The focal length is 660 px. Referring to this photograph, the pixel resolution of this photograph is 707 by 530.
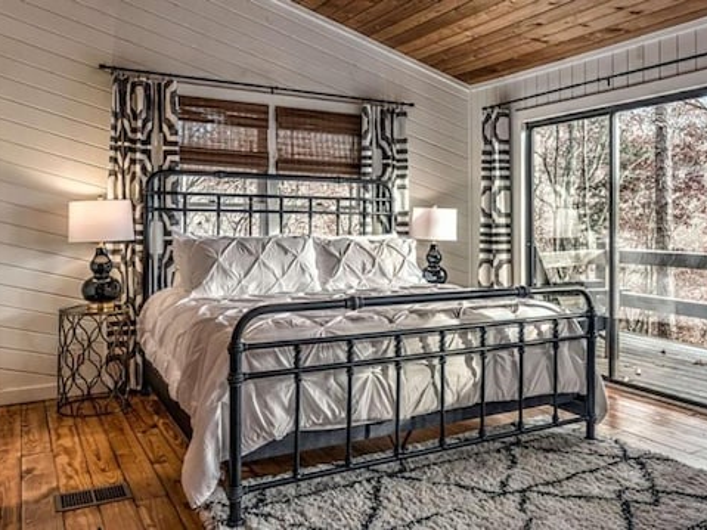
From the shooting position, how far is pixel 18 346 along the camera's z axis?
14.3 ft

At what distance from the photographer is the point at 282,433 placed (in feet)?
8.67

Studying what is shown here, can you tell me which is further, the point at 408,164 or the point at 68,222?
the point at 408,164

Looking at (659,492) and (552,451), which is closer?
(659,492)

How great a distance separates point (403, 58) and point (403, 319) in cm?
323

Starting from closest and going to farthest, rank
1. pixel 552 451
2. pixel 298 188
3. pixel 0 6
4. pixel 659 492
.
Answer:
pixel 659 492, pixel 552 451, pixel 0 6, pixel 298 188

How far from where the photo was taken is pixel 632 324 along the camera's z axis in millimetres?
4586

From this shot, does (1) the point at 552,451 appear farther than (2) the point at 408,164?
No

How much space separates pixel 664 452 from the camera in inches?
129

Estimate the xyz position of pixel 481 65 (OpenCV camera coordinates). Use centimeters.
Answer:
(105, -162, 533)

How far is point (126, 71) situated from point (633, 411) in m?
3.94

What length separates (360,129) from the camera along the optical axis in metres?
5.40

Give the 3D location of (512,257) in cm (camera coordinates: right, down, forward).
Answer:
(135, -6, 552)

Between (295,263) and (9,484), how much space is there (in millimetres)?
1914

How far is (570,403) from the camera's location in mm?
3461

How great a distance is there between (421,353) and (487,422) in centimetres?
116

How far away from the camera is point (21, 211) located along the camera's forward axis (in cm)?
431

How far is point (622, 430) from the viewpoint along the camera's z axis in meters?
3.64

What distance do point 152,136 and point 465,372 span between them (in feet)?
9.05

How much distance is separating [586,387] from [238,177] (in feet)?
9.16

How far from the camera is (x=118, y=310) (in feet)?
14.1

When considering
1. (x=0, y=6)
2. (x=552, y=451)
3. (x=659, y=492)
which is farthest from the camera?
(x=0, y=6)

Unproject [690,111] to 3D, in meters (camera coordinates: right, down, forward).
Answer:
(2.16, -0.99, 4.13)
